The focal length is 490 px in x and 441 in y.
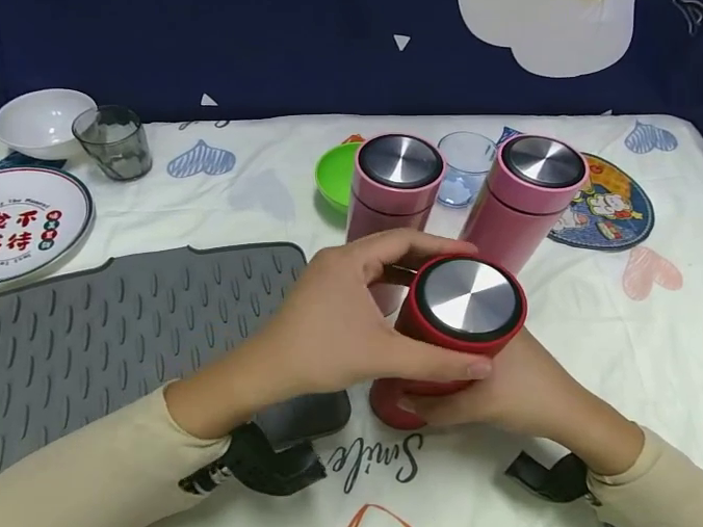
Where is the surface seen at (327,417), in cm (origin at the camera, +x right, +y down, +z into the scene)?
(-2.1, 14.9, 43.2)

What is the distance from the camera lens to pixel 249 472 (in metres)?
0.285

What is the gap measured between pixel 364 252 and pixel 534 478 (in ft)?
0.814

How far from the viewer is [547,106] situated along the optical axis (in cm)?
71.0

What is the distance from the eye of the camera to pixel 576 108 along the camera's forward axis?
2.343ft

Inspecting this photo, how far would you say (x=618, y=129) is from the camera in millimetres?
693

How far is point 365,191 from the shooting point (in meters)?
0.340

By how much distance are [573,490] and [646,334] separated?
0.230m

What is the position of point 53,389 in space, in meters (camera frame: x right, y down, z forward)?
(-0.262, 0.122, 0.432)

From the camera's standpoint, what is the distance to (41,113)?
575mm

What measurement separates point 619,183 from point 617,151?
6.8 cm

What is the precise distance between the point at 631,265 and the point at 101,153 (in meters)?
0.612

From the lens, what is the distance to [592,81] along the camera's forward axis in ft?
2.196

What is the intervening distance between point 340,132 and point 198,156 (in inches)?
7.76

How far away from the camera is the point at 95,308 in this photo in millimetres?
477

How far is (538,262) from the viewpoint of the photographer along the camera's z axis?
54.7 cm

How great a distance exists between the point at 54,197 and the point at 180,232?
15.6cm

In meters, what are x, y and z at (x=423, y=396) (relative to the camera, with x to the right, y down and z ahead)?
(0.049, 0.100, 0.336)
